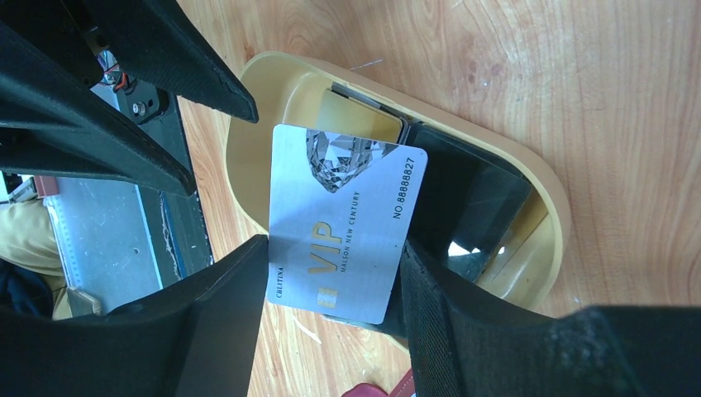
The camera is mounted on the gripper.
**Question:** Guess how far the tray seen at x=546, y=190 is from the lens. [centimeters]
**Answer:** 11.6 cm

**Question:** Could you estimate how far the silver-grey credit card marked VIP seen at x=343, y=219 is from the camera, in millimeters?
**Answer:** 135 mm

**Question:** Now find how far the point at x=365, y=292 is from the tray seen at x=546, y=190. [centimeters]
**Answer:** 7.9 cm

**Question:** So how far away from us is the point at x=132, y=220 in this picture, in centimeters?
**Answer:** 43.9 cm

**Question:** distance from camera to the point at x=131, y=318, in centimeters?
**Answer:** 6.3 cm

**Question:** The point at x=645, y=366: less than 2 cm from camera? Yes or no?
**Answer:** No

